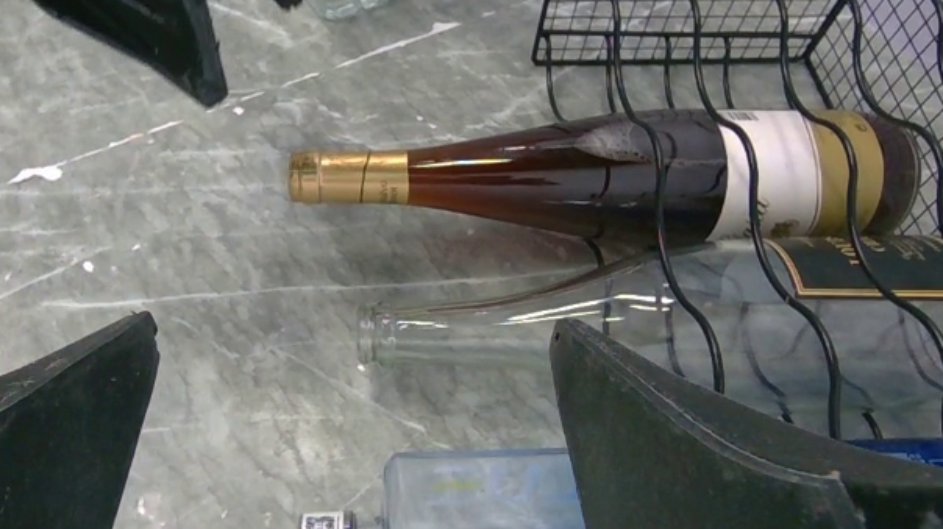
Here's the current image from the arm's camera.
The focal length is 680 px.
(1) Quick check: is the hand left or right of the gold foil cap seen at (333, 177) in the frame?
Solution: right
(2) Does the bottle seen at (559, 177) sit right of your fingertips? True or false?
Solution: true
